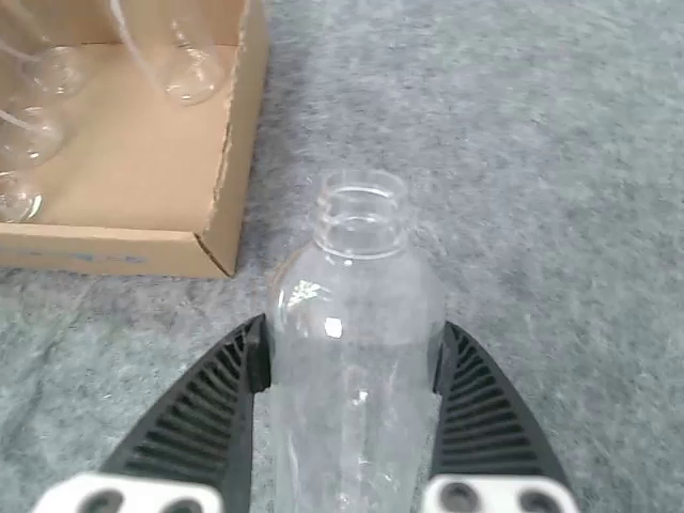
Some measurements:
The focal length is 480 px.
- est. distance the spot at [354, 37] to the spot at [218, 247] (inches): 7
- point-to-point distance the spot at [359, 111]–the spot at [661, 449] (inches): 9
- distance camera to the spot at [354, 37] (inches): 13
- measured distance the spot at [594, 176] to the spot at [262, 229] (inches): 8
